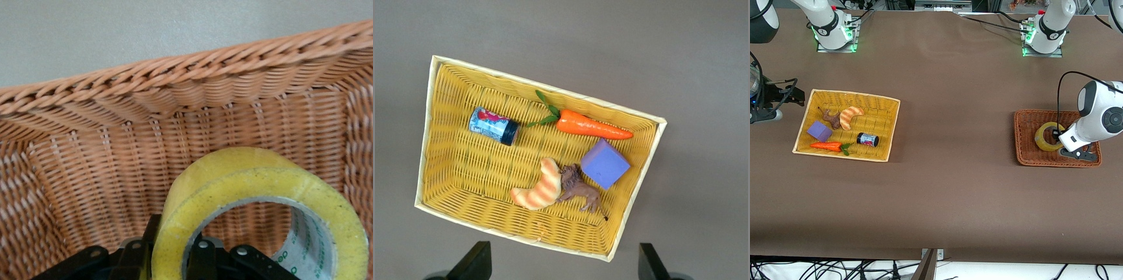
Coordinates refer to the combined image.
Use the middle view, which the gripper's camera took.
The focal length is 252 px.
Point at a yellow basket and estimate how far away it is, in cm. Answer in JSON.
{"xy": [429, 136], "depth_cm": 42.9}
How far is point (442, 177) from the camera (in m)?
0.493
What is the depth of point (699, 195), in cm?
51.9
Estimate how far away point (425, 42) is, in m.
0.445
